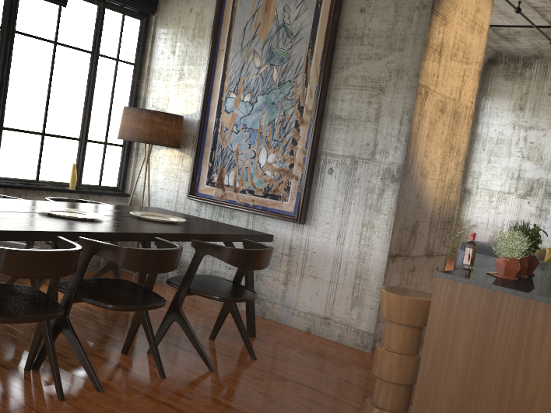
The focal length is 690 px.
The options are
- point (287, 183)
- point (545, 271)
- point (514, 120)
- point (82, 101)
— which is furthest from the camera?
point (514, 120)

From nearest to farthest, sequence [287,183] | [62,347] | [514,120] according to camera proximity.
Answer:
[62,347], [287,183], [514,120]

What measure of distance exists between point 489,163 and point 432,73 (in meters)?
11.3

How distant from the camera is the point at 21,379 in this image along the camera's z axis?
14.8 ft

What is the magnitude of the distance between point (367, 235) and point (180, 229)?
6.48ft

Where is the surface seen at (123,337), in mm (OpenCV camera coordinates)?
(-1314, 1129, 5903)

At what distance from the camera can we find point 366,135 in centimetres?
690

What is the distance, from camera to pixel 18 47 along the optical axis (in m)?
7.36

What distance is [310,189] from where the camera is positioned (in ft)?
23.7

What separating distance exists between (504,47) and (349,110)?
11179mm

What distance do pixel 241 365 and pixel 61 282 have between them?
5.44ft

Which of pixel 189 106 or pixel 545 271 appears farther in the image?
pixel 189 106

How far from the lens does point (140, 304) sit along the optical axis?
477 centimetres

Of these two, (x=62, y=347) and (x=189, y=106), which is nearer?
(x=62, y=347)

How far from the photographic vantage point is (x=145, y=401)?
14.8 ft

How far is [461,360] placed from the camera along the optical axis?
3.55 m

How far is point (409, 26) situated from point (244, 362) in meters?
3.52

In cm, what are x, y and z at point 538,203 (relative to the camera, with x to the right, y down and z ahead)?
(629, -7, 1676)

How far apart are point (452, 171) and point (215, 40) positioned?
3.07 meters

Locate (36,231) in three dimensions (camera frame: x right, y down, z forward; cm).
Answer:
(-157, 16, 449)

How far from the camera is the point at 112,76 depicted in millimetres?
8431

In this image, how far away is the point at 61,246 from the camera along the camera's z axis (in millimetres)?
4435

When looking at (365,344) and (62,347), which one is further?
(365,344)
